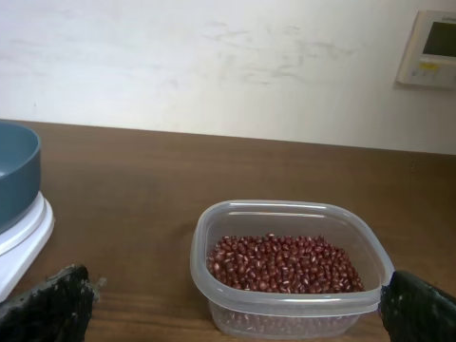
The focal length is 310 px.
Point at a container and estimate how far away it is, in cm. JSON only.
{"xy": [259, 314], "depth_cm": 23.1}
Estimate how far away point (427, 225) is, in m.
0.427
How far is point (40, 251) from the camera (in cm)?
31.6
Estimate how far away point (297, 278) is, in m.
0.260
